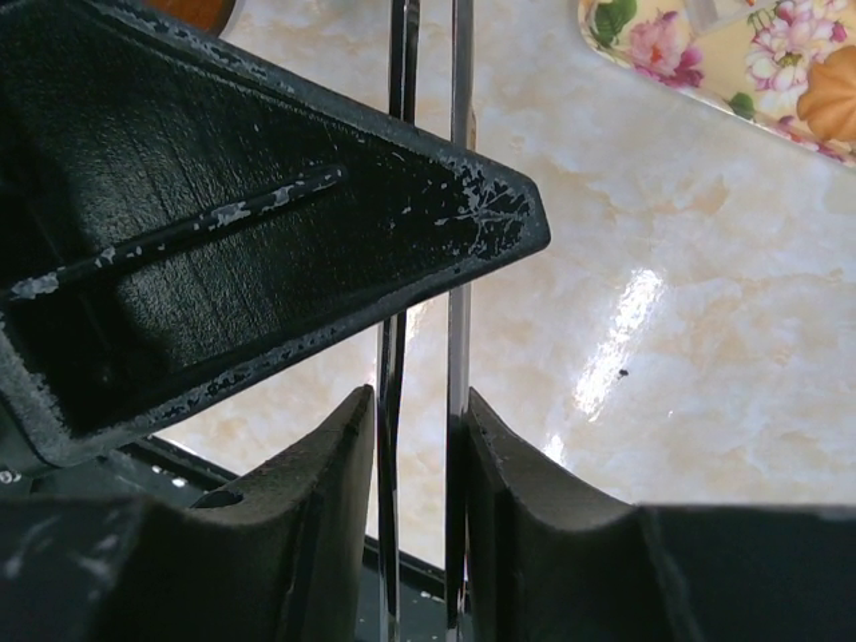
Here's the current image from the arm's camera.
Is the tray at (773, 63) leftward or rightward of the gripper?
Right.
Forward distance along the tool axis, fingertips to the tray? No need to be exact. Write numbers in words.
Eighteen centimetres.
